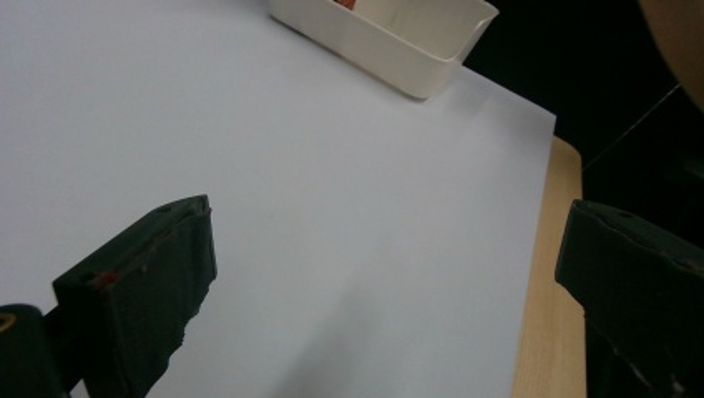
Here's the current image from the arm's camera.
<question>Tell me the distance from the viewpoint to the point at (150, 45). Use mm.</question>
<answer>287 millimeters</answer>
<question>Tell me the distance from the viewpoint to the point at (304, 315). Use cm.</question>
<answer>17.2 centimeters</answer>
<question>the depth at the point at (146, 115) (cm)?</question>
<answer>23.1 centimeters</answer>
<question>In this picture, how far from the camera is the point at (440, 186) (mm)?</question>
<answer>288 millimeters</answer>
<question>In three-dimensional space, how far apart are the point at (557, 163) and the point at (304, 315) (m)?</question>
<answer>0.363 meters</answer>
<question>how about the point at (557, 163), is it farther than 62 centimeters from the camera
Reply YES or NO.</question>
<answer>NO</answer>
